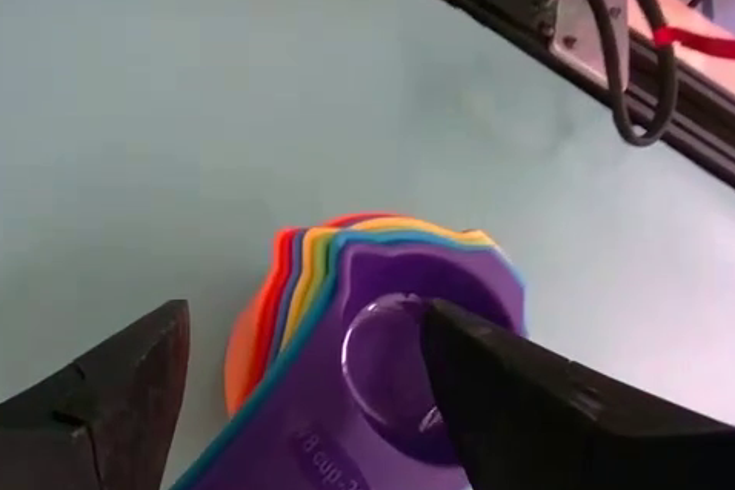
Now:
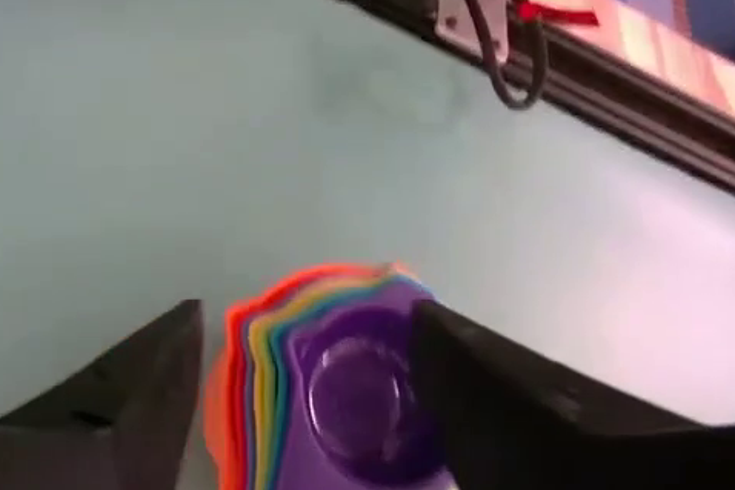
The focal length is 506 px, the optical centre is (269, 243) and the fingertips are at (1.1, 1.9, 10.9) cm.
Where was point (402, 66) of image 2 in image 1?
[510, 83]
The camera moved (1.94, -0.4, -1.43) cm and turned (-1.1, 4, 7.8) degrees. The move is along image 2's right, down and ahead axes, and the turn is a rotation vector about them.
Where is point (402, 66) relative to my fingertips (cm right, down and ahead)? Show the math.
In image 1: (510, 83)
Lens distortion: small
With the camera's turn undone = (510, 83) rotated by (1.1, -4, -7.8) degrees = (446, 49)
Disparity in x = 446 − 402 = 44 px
Pixels from centre = 446 − 269 = 177 px
Depth = (focal length × move right − pixels from centre × move ahead) ÷ disparity = (506 × 1.94 − 177 × (-1.43)) ÷ 44 = (981.64 − (-253.11)) ÷ 44 = 1234.75 ÷ 44 = 28.1 cm
Right of the camera = (x − centre x) × depth ÷ focal length = (402 − 269) × 28.1 ÷ 506 = 7.4 cm
Down from the camera = (y − centre y) × depth ÷ focal length = (66 − 243) × 28.1 ÷ 506 = -9.8 cm
From the fingertips = (right, down, depth) − fingertips = (7.4, -9.8, 28.1) − (1.1, 1.9, 10.9) = (6.3, -11.7, 17.2) cm
Between the fingers? no
